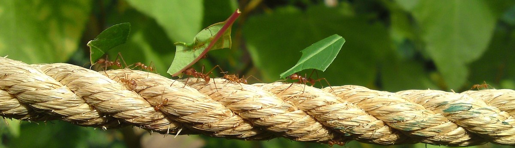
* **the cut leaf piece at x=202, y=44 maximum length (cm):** 2
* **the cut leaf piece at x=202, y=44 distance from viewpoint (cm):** 11
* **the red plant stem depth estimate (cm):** 11
